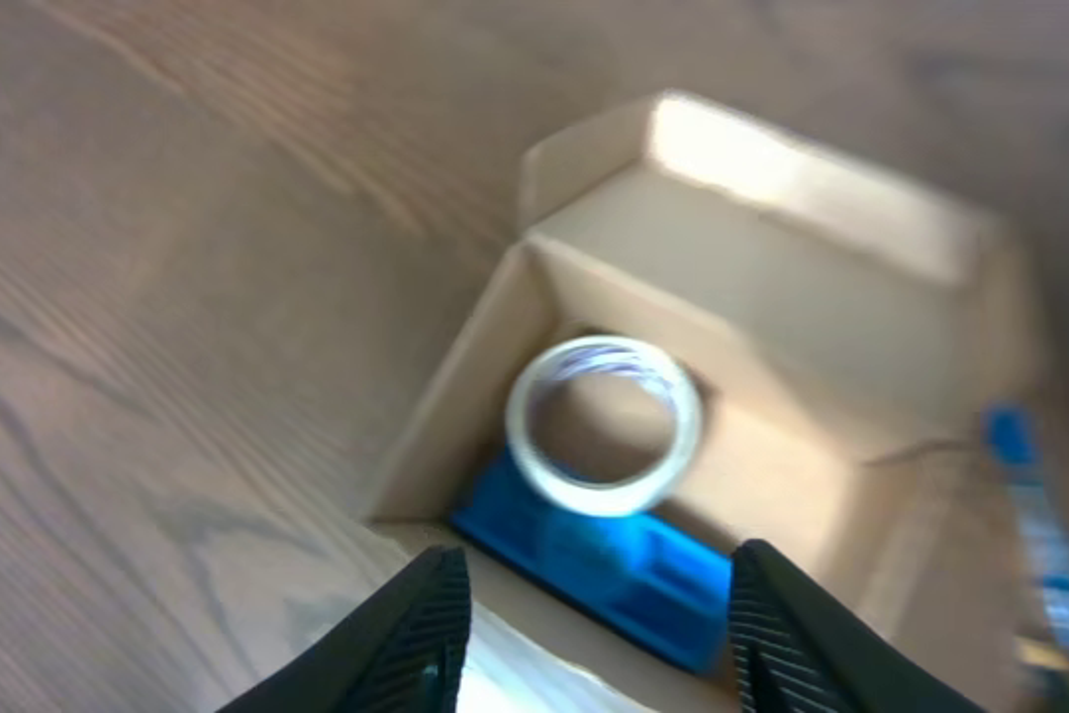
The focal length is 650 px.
Can you estimate how wide the tape roll actually is?
[A] 9.5 centimeters
[B] 6.0 centimeters
[C] 14.9 centimeters
A
please estimate depth for the blue plastic block at pixel <620, 565>
[A] 111.0 centimeters
[B] 47.4 centimeters
[C] 31.0 centimeters
[D] 72.5 centimeters
C
What depth does the camera see the tape roll at?
[A] 34.5 centimeters
[B] 16.8 centimeters
A
